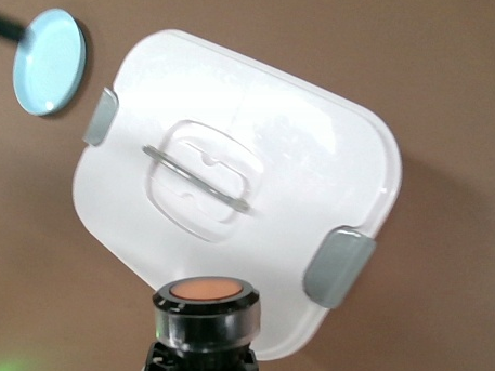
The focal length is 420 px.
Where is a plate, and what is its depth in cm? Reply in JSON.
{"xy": [50, 54], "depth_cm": 74.7}
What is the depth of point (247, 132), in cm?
37.6
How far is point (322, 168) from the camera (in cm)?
34.0
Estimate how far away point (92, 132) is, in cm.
47.1
